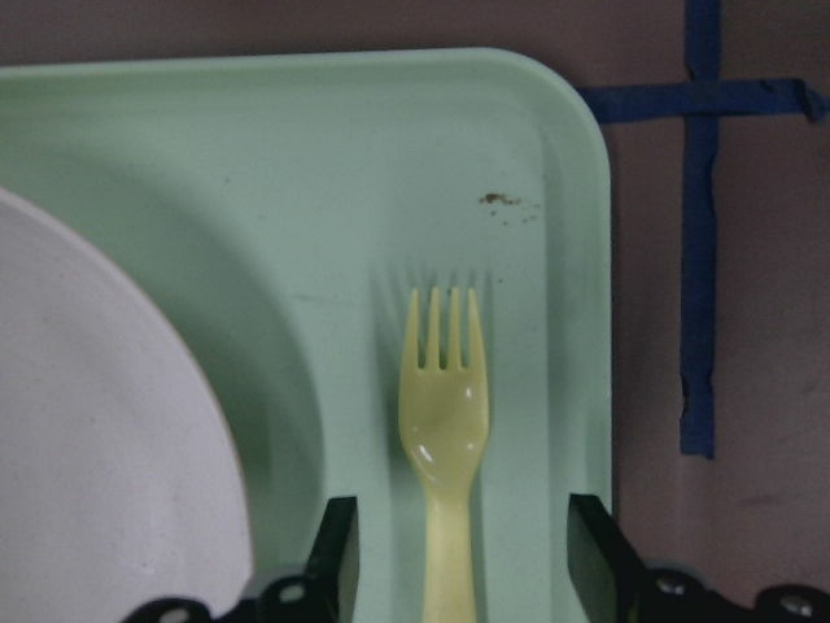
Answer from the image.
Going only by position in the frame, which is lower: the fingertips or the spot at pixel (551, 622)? the spot at pixel (551, 622)
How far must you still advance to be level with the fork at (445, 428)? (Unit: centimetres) 1.3 cm
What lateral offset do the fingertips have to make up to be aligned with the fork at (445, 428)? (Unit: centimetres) left by 0.4 cm
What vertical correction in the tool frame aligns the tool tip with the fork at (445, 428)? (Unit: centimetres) up by 2.3 cm
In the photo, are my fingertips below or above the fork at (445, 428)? below
